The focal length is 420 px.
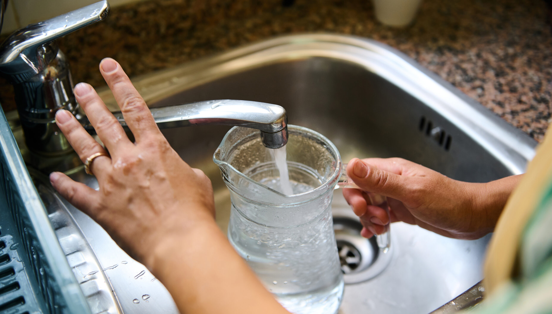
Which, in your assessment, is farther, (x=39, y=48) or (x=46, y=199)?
(x=46, y=199)

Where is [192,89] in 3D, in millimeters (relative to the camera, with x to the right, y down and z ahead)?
(-137, -111, 684)

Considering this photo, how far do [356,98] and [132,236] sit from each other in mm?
536

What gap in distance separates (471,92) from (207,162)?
461mm

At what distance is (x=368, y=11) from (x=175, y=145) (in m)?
0.49

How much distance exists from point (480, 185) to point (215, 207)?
1.36 ft

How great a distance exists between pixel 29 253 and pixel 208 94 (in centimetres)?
40

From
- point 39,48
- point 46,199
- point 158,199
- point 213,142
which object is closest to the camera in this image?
point 158,199

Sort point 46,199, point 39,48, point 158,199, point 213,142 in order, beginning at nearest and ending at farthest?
point 158,199, point 39,48, point 46,199, point 213,142

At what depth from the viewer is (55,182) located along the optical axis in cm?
38

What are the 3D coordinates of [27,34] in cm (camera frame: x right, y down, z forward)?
(-26, -13, 44)

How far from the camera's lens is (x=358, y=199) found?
59 cm

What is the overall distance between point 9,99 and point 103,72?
0.35 metres

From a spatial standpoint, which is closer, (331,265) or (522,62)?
(331,265)

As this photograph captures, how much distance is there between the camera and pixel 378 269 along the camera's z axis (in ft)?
2.06

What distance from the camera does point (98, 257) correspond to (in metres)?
0.49

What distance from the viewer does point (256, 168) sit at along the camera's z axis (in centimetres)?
52

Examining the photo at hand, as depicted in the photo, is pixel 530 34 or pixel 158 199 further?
pixel 530 34

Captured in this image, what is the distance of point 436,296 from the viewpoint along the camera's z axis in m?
0.58

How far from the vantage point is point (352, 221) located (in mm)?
716

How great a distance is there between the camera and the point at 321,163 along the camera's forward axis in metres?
0.49

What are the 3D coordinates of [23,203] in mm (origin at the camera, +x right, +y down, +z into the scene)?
(-182, 33, 302)

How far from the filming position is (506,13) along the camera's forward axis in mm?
886
